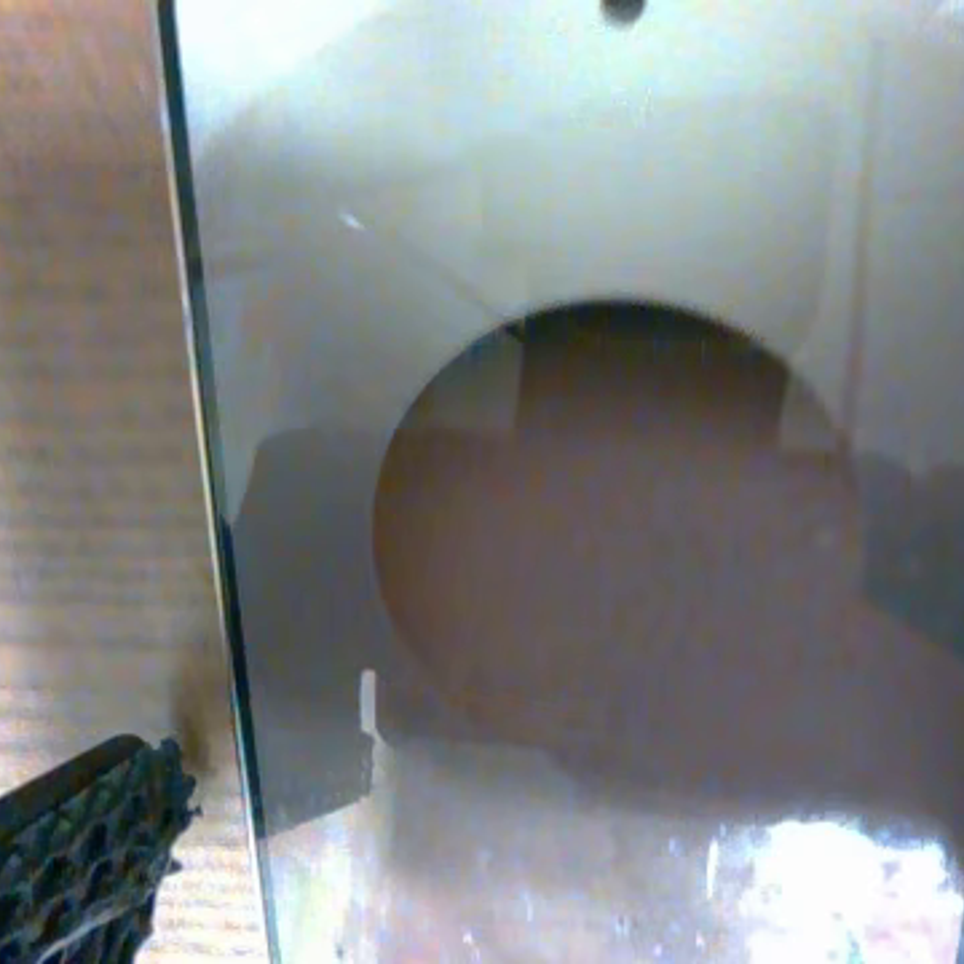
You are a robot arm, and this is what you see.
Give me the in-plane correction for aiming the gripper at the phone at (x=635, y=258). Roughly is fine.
You'd go 0 in right and 2 in up.
